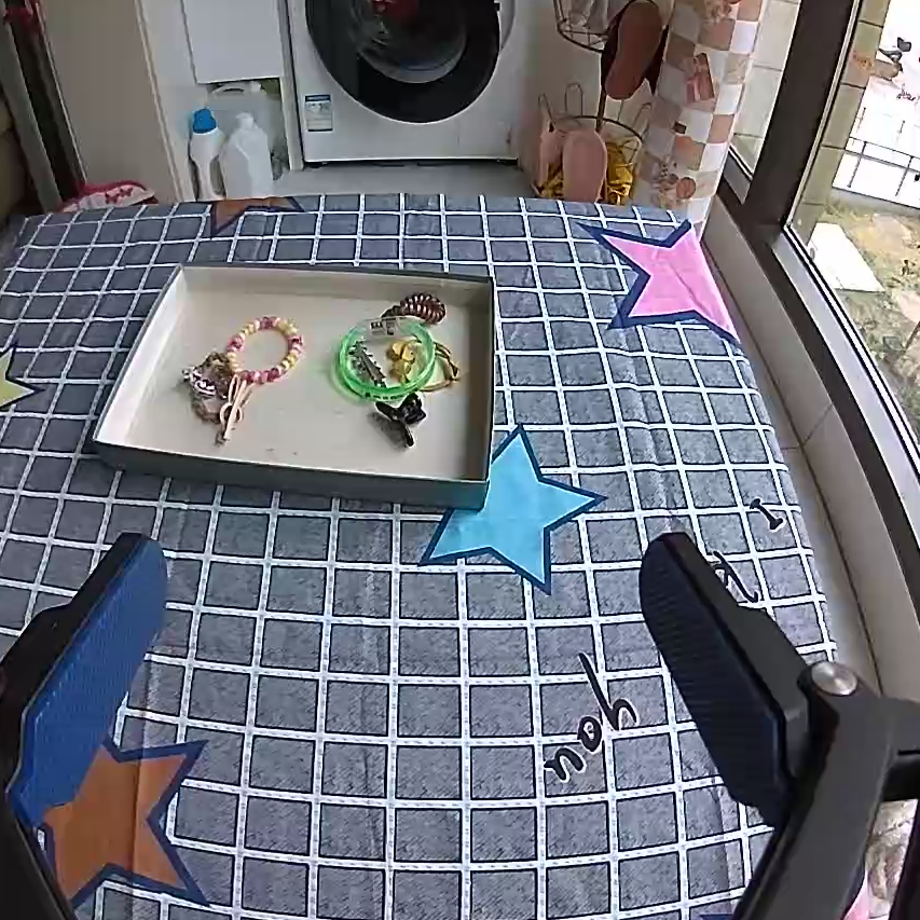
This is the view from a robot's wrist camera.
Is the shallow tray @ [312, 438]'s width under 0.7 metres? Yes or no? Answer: Yes
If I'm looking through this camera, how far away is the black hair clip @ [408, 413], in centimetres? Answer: 48.8 centimetres
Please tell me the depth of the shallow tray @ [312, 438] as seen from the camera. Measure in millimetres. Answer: 490 millimetres
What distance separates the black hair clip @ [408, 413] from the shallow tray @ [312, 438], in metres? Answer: 0.074 metres
